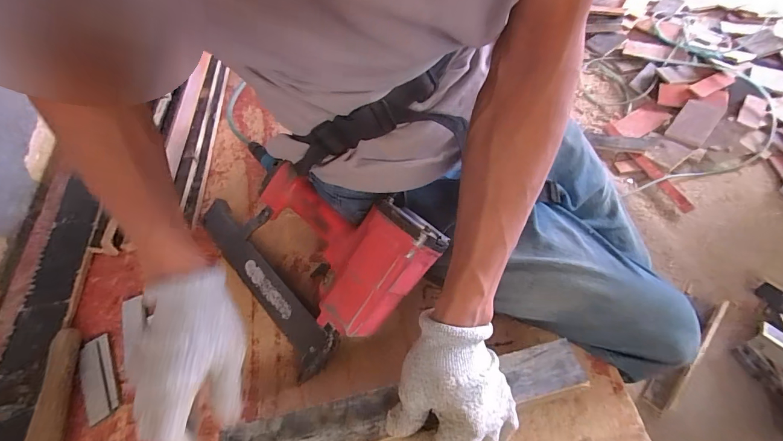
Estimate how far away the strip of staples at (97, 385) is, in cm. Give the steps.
Endpoints: (90, 340), (105, 419)
True span ~ 9.8 cm
Span in pixels = sqrt((105 - 90)**2 + (419 - 340)**2) = 80 px
Focal length ~ 380 px
Distance from the camera = focal length * true span / span in pixels = 380 * 9.8 / 80 = 46.6 cm
